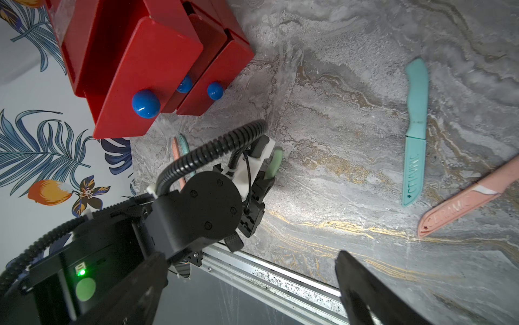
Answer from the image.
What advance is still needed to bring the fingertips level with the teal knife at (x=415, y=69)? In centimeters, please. About 18.2 centimeters.
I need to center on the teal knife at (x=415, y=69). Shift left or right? Right, I think.
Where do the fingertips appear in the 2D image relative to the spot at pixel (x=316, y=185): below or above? The fingertips appear below the spot at pixel (x=316, y=185) in the 2D image.
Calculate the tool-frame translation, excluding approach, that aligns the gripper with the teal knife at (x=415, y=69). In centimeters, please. It's 19.8 centimeters right and 8.0 centimeters up.
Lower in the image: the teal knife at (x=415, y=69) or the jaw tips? In the image, the jaw tips appear lower than the teal knife at (x=415, y=69).
